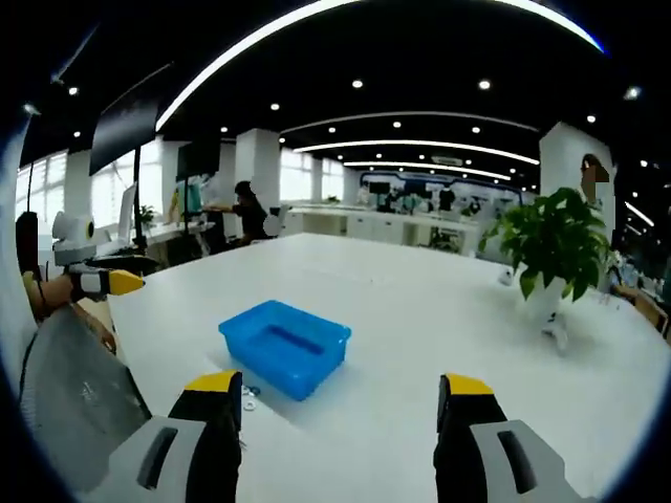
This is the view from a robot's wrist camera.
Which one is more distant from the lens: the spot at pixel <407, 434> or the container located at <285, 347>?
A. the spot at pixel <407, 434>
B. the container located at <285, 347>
B

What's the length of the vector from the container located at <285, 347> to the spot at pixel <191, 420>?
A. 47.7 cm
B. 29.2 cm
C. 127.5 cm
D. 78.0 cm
B

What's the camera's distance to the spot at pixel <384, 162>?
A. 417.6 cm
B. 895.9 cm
A

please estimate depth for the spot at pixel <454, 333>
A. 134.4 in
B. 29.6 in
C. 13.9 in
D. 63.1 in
C

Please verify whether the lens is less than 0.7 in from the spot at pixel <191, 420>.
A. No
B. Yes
A

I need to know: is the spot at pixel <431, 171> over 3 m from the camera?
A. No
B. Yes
B

